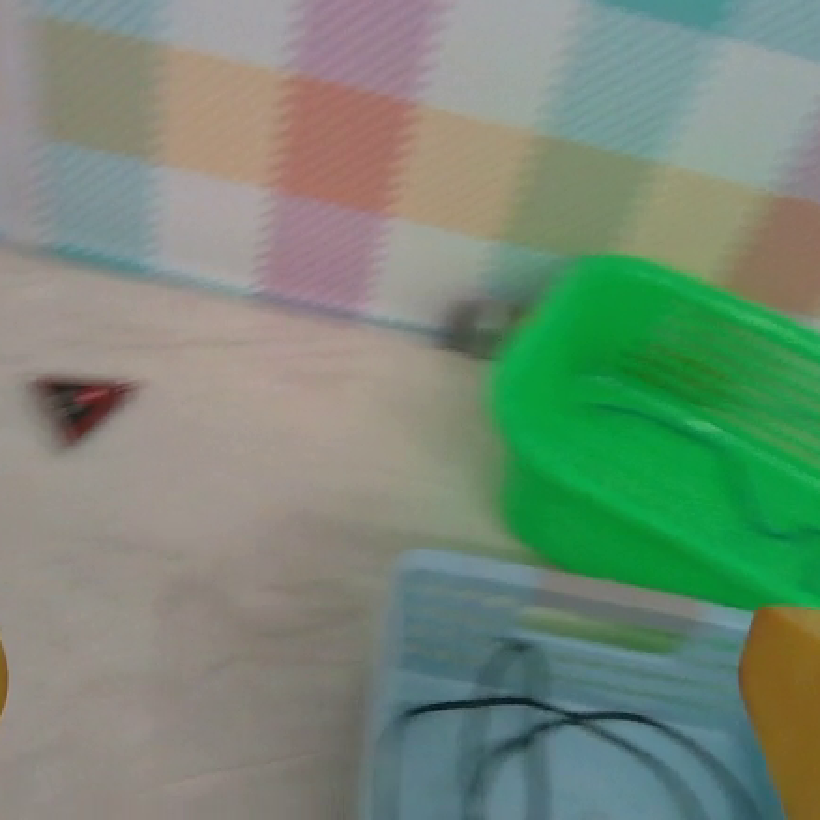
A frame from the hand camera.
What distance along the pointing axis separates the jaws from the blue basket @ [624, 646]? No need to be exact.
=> 18 cm
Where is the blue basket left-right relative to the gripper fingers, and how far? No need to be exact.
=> 12 cm right
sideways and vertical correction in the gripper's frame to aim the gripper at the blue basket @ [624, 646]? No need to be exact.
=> 12 cm right / 19 cm down
